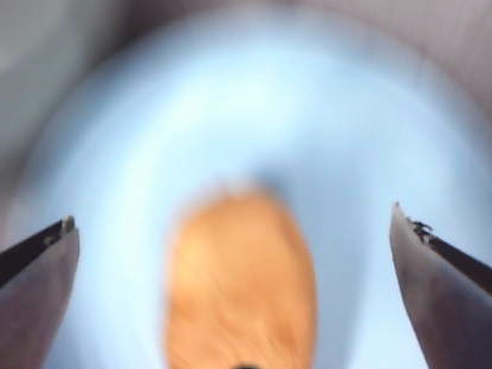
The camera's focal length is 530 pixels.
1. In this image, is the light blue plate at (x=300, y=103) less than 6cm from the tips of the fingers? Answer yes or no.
no
